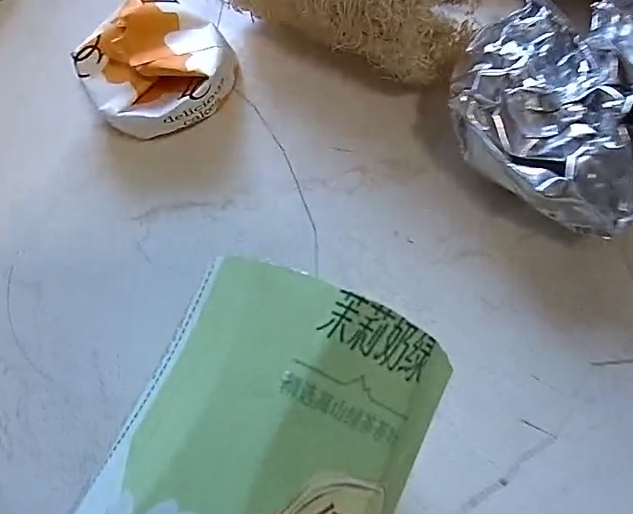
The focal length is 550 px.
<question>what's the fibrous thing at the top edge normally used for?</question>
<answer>It looks like a natural loofah, which is normally used for scrubbing skin or dishes.</answer>
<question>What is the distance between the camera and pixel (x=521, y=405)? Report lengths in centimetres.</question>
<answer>14.1cm</answer>
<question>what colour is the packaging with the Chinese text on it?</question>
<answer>Light green</answer>
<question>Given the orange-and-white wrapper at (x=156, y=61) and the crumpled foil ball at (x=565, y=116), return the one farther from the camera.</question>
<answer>The orange-and-white wrapper</answer>
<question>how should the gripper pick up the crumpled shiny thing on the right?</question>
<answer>Close gently with low force, since thin foil squashes easily.</answer>
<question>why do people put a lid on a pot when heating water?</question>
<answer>The lid traps heat and steam, so the water boils sooner and uses less energy.</answer>
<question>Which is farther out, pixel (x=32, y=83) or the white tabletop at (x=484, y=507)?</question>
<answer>Pixel (x=32, y=83)</answer>
